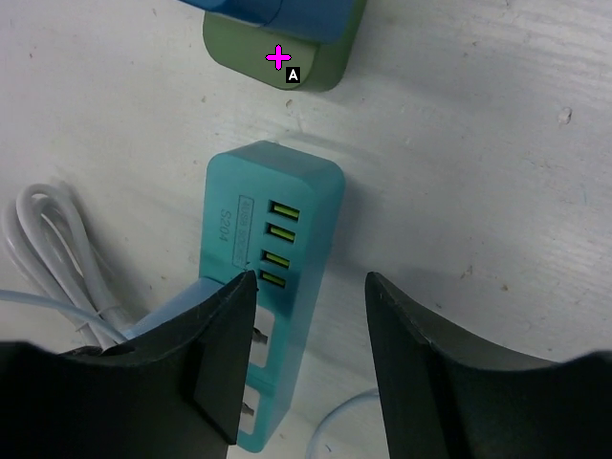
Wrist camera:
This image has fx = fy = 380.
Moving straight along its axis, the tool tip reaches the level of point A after 4.1 cm.
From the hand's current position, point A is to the left.
